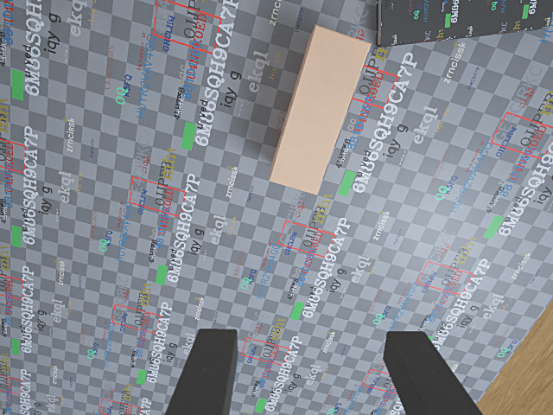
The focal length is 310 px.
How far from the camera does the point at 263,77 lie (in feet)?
1.28

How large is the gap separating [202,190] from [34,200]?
246 mm

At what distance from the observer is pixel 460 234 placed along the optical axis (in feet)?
1.50

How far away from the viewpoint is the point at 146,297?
509mm

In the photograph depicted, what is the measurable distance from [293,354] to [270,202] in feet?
0.91

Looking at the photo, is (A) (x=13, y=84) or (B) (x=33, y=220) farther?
(B) (x=33, y=220)

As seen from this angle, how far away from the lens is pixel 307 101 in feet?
1.06

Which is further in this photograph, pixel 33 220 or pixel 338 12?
pixel 33 220

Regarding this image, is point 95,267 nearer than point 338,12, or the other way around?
point 338,12

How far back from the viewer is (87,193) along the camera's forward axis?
45.0 centimetres

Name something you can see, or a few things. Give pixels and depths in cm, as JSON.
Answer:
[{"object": "block", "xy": [317, 108], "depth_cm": 32.4}]

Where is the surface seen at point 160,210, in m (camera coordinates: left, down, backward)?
(0.168, 0.004, -0.456)

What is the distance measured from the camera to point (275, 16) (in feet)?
1.21

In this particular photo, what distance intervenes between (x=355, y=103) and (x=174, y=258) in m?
0.34

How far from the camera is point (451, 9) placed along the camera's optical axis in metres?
0.34

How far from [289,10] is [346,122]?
146 millimetres

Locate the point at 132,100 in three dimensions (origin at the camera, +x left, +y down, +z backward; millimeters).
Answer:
(185, -137, -405)

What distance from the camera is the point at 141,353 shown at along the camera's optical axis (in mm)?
549
